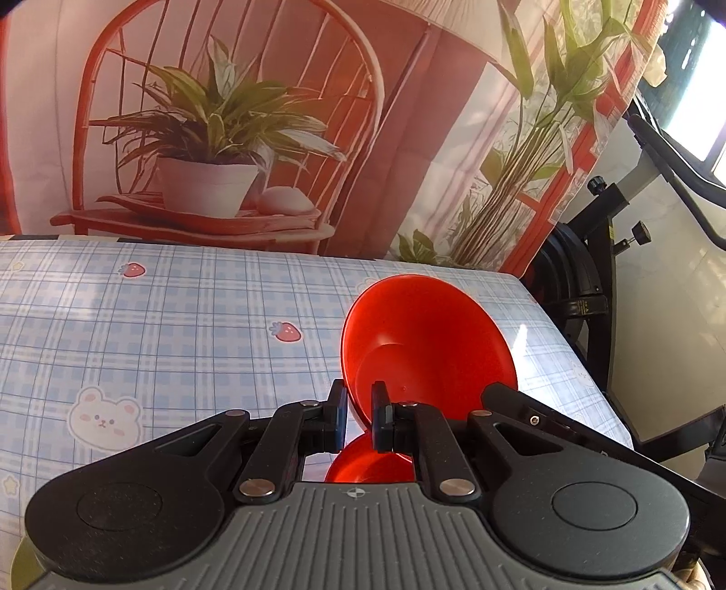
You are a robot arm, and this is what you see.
Depth of the red bowl @ <426, 344> from the viewer in mm? No need to be exact. Format: JSON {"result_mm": 212}
I want to know how far the spot at pixel <489, 273> is from the camera. Measure in mm. No need to be exact. Format: JSON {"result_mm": 554}
How far away from the viewer does the spot at pixel <143, 250> sit in mm? No need to be exact. Format: JSON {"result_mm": 330}
What is the Euclidean distance between the spot at pixel <489, 273> and the red bowl @ <426, 344> in mm? No need to be exact. Format: JSON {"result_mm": 399}
how far away is the spot at pixel <286, 120> from the camera in this shot
Measure in mm. No need to be exact. Format: JSON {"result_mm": 375}
Which is the more distant of the spot at pixel <477, 248> and the spot at pixel <495, 68>? Format: JSON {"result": "spot at pixel <477, 248>"}
What distance is the spot at pixel <639, 225> from the camera at in mm? No need to be exact. Format: JSON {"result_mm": 545}
depth from camera for the spot at pixel <310, 213>
Measure in mm. No need to be exact. Format: JSON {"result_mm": 506}
